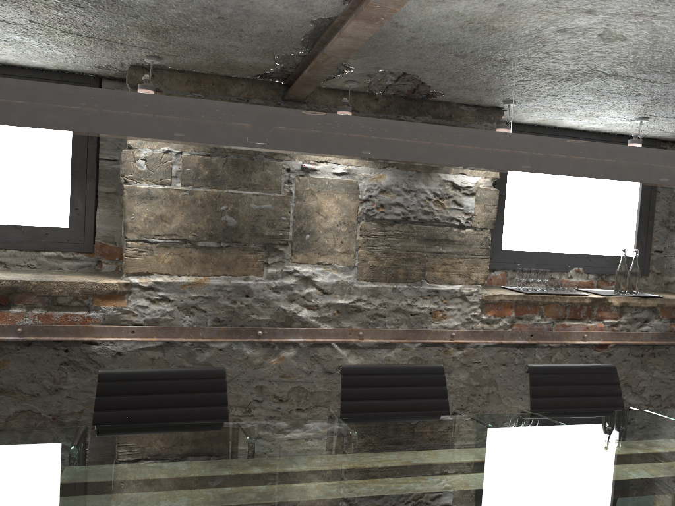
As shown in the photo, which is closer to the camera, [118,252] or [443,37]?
[443,37]

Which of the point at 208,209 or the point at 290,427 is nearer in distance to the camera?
the point at 290,427

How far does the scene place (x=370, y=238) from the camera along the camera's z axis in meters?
3.26

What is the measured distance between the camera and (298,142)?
1.58 meters

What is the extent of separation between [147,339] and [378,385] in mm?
1225

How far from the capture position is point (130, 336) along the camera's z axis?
9.64 ft

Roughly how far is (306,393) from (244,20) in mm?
1969

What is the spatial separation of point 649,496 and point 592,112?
2.32 meters

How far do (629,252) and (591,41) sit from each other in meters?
2.47

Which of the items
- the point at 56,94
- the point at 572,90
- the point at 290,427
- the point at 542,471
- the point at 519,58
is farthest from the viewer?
the point at 572,90

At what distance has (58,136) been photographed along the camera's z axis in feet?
10.4

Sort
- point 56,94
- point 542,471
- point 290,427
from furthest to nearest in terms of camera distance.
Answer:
point 290,427
point 542,471
point 56,94

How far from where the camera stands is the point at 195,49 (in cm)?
255

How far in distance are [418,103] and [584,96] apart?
2.80 feet

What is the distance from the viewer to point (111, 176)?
10.7ft

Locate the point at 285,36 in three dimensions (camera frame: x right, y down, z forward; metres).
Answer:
(-0.20, -0.85, 2.28)

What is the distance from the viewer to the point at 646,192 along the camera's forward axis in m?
4.12

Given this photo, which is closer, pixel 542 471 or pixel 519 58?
pixel 542 471

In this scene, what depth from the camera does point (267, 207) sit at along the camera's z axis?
3.09 m

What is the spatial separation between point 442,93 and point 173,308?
180 cm

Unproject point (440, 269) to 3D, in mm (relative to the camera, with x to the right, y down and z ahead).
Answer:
(596, 93, 3377)

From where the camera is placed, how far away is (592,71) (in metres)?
2.51

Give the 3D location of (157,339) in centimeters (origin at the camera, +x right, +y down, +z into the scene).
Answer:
(-91, 44, 295)
